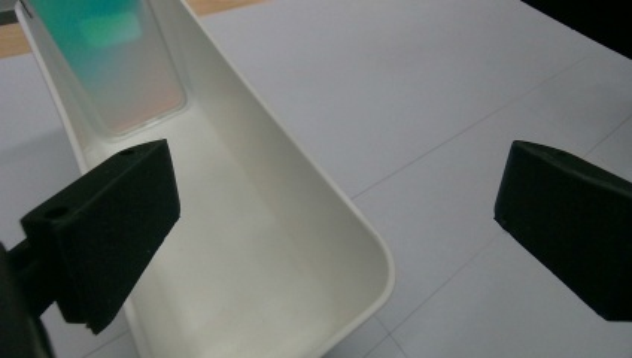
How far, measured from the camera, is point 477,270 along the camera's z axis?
0.242m

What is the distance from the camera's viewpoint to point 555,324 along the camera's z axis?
0.744 ft

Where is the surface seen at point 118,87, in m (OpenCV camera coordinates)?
(-0.157, -0.073, 0.256)

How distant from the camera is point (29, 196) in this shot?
0.228m

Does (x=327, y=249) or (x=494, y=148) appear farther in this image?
(x=494, y=148)

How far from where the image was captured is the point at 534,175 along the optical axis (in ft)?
0.249

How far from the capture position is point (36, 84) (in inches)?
11.45

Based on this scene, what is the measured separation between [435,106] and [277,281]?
0.250 meters

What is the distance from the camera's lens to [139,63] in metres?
0.259

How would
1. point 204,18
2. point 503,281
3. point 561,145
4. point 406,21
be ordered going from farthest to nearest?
point 406,21 → point 204,18 → point 561,145 → point 503,281

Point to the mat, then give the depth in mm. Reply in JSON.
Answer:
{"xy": [447, 90], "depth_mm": 367}

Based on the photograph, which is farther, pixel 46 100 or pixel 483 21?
pixel 483 21

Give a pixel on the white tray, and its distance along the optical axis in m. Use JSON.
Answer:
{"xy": [298, 224], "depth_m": 0.210}

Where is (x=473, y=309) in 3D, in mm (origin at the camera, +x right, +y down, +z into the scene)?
(110, 91, 225)

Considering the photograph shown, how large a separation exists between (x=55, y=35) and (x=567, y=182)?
0.954 ft

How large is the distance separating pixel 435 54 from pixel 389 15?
95mm

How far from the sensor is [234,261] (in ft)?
0.721

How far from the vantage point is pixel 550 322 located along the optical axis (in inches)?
8.94

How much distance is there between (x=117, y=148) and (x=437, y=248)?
0.878 ft
